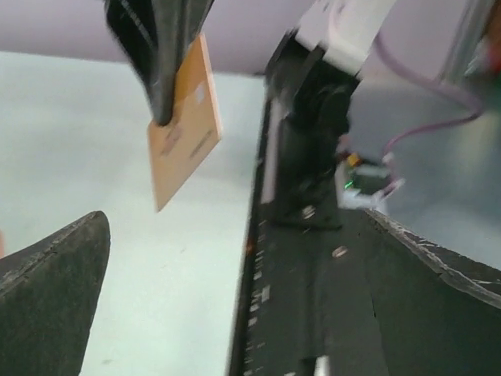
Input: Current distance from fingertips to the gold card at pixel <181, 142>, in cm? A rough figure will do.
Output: 6 cm.
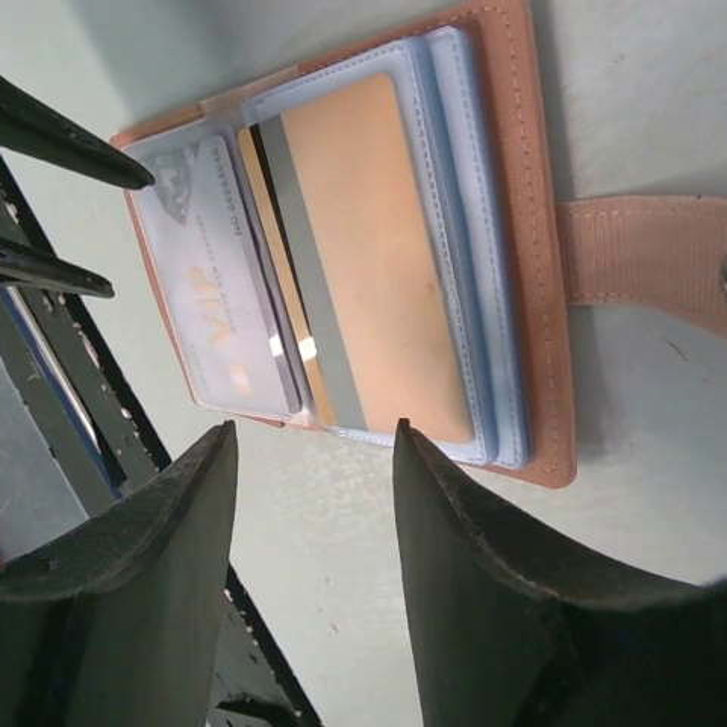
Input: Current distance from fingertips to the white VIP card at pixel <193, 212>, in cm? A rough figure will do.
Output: 9 cm.
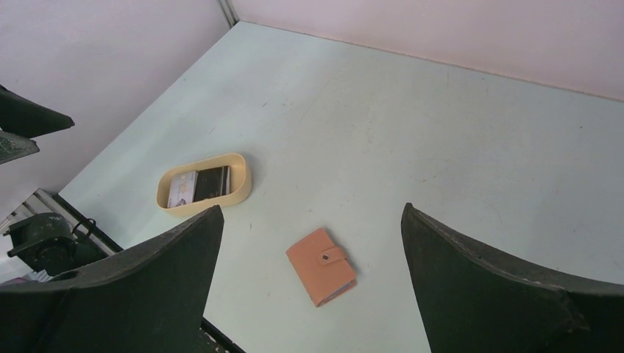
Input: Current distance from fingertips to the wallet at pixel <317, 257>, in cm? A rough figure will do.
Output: 38 cm.
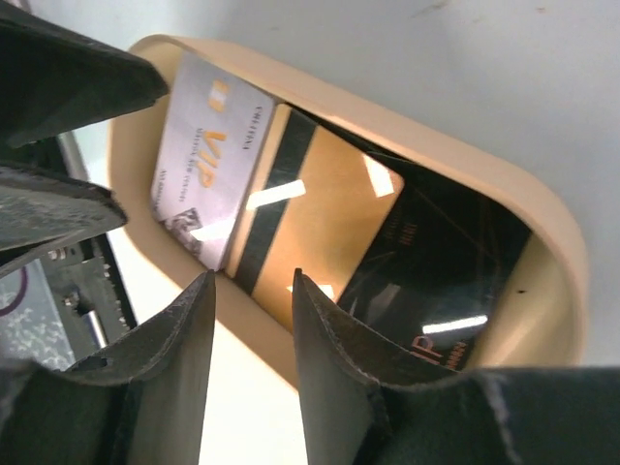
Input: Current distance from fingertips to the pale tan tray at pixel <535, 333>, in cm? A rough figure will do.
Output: 9 cm.
